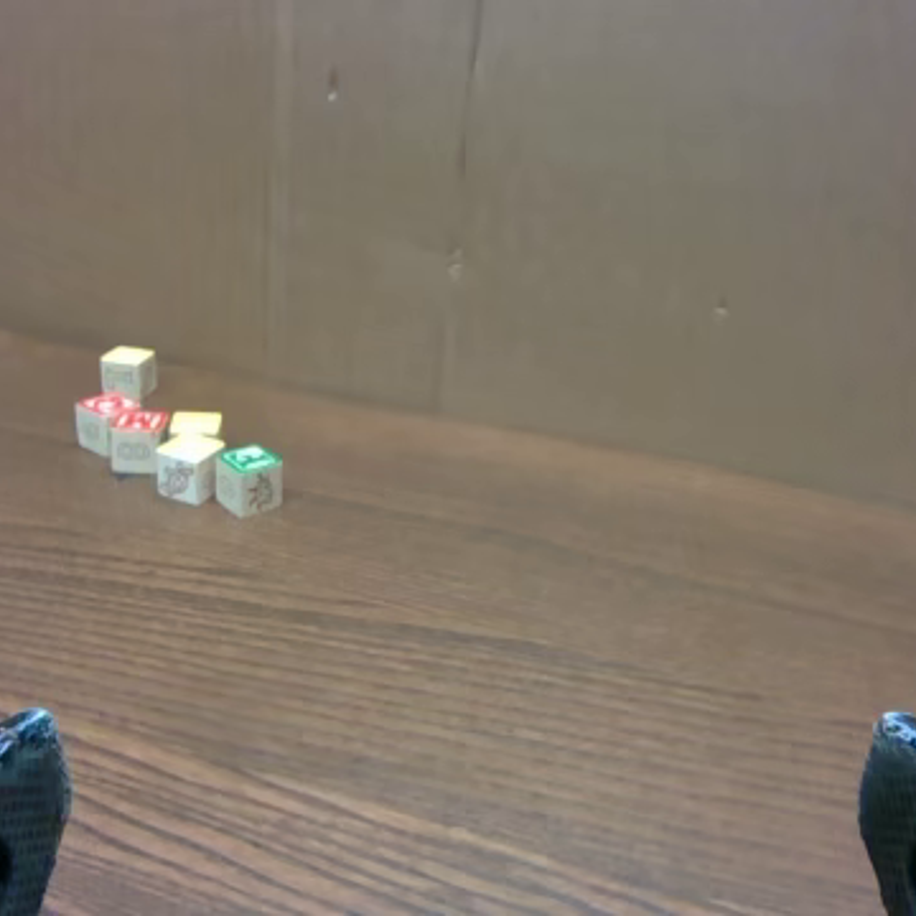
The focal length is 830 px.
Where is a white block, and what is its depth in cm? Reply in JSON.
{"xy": [187, 456], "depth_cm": 48.4}
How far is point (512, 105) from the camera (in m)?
0.552
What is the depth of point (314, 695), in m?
0.361
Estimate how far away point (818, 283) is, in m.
0.546
